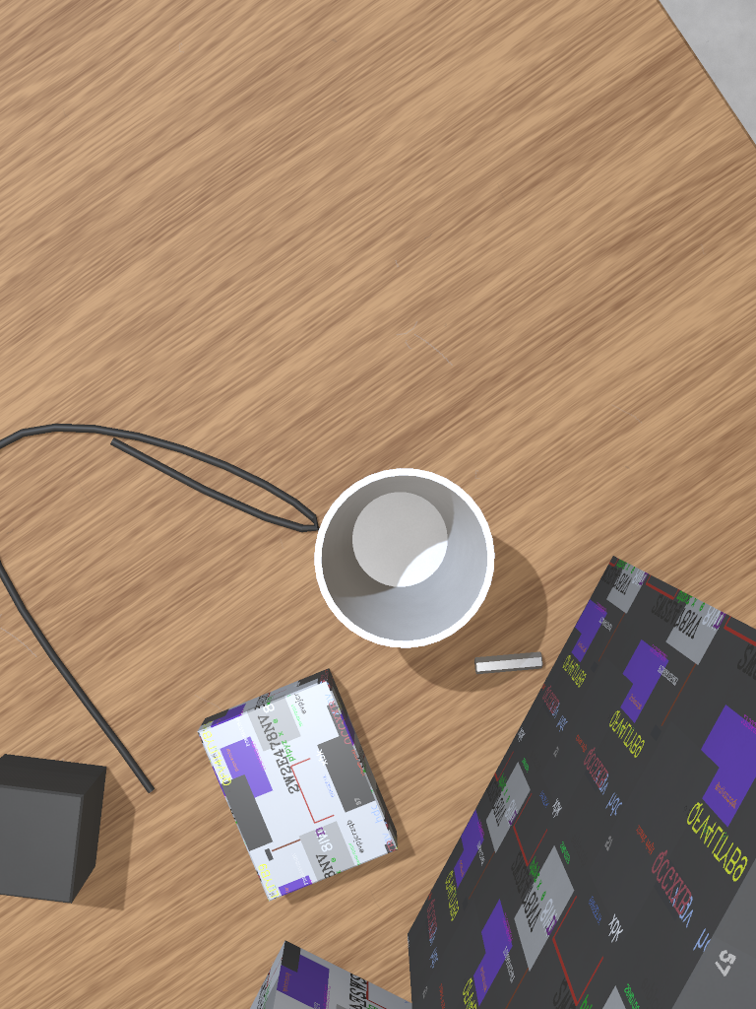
(1) how about the cup at 404,558, is it farther than 100 cm from the camera
Return a boolean.
Solution: False
(2) What's the depth to the box at 298,784?
Solution: 60.3 cm.
(3) Determine whether the spot at pixel 131,697 is located at a distance greater than 40 cm from the camera. Return a boolean.
Solution: True
(4) The spot at pixel 585,665 is how far from the camera?
Solution: 56.9 cm.
(5) Give me the depth of the spot at pixel 462,840.
Solution: 62.6 cm.
(6) Give me the range from the camera to the spot at pixel 78,824.
Solution: 58.1 cm.
(7) I need to know: is the spot at pixel 329,782 over 40 cm from the camera? Return a boolean.
Solution: True
